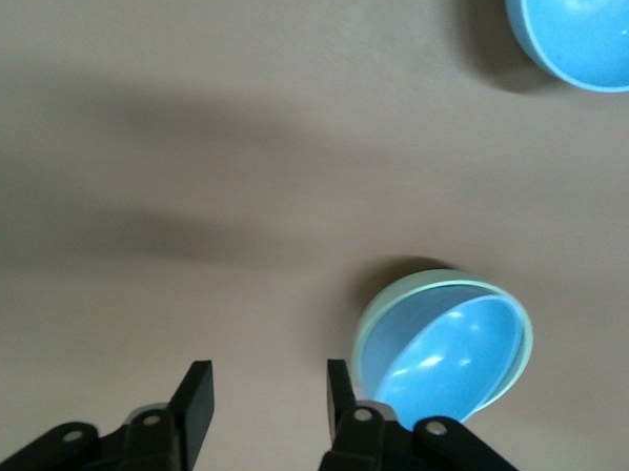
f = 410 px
Operator: Please state the horizontal and vertical adjustment that aligns the gripper's axis with the glossy sky-blue bowl at 569,15. Use a full sentence.
Robot: For the TCP to aim directly at the glossy sky-blue bowl at 569,15, the required in-plane correction is 18.6 centimetres right and 18.9 centimetres up.
Operator: Robot, how far forward along the approach axis is the glossy sky-blue bowl at 569,15 from your fingertips? Use a full sentence.
Robot: The fingertips would draw even with the glossy sky-blue bowl at 569,15 after a forward move of 11.3 centimetres.
